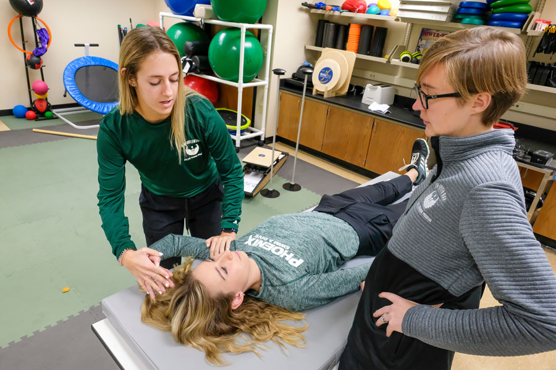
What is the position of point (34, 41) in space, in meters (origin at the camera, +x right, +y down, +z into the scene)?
(-3.32, -1.97, 4.75)

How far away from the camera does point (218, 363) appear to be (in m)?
1.14

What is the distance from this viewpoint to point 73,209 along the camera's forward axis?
2.88 metres

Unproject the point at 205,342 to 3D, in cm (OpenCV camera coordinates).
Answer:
(-25, 54, 120)

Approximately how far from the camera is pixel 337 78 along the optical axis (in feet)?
13.1

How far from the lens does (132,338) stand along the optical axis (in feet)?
3.98

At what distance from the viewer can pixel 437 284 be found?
0.89 meters

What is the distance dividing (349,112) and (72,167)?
301 cm

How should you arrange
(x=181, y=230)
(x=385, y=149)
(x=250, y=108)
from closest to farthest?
(x=181, y=230)
(x=385, y=149)
(x=250, y=108)

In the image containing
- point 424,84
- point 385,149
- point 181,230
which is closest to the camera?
point 424,84

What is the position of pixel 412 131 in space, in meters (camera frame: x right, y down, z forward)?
(1.34, -0.54, 3.45)

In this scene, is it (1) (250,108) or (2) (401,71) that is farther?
(1) (250,108)

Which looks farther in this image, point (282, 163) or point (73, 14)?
point (73, 14)

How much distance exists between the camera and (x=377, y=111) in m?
3.72

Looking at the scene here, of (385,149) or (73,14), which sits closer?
(385,149)

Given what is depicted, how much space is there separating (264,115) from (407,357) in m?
3.79

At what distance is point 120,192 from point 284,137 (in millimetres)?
3470

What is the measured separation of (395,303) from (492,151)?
0.45 meters

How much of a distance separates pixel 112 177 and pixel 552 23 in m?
3.78

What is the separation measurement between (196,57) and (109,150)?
3305 mm

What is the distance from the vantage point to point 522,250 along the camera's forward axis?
642 mm

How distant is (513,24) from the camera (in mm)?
2951

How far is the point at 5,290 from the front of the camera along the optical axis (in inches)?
80.2
